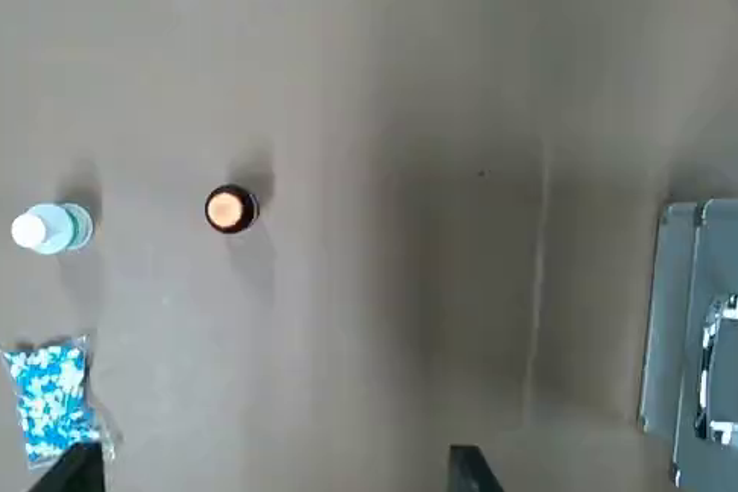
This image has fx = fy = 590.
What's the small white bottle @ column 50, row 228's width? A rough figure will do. 0.05 m
